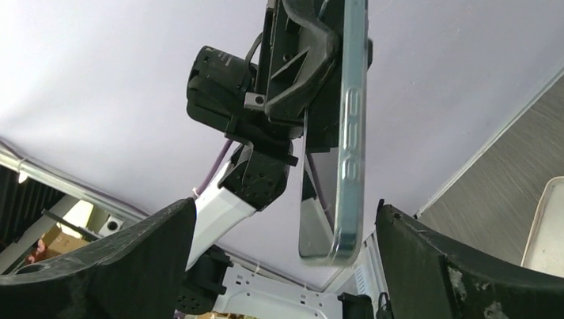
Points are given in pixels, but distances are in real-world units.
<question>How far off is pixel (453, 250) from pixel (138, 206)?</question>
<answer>87.8cm</answer>
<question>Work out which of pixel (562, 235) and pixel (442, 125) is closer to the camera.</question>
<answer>pixel (562, 235)</answer>
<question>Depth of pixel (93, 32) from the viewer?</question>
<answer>66.3cm</answer>
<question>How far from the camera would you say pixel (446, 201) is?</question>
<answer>66.5cm</answer>
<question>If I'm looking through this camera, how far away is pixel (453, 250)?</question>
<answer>8.7cm</answer>
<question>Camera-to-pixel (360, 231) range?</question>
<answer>12.5cm</answer>
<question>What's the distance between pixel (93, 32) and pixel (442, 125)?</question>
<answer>71.6cm</answer>
